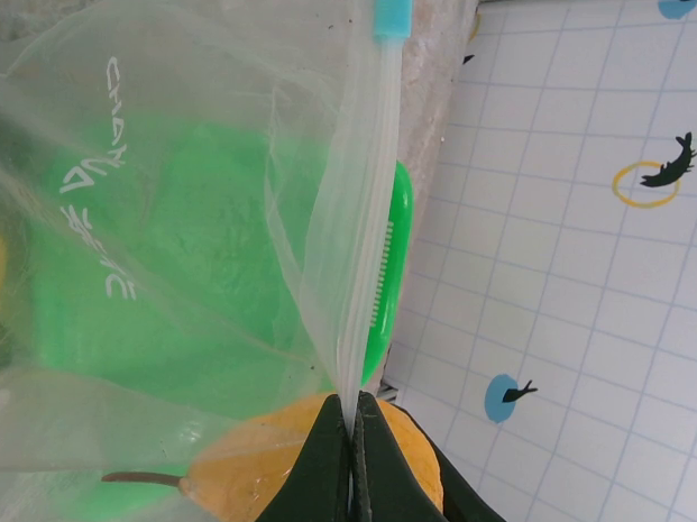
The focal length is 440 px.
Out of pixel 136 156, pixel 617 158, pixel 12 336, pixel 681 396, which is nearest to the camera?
pixel 12 336

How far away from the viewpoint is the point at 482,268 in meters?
0.758

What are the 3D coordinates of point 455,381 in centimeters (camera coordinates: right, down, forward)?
(18.8, 21.2, 77.6)

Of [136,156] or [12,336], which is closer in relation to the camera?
[12,336]

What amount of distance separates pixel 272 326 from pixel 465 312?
0.494 metres

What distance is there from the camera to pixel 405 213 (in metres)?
0.495

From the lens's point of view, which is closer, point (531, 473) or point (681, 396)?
point (681, 396)

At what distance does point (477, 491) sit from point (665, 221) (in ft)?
1.705

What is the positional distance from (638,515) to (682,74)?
2.049 ft

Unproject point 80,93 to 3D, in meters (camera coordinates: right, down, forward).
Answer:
(-0.180, -0.112, 0.291)

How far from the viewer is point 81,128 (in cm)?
29.5

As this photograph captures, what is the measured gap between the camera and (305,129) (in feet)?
1.282

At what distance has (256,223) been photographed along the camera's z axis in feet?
1.185

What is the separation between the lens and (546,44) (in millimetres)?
718

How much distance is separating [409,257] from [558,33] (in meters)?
0.436

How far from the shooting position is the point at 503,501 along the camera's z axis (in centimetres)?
72.5

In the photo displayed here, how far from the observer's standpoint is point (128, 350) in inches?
12.18
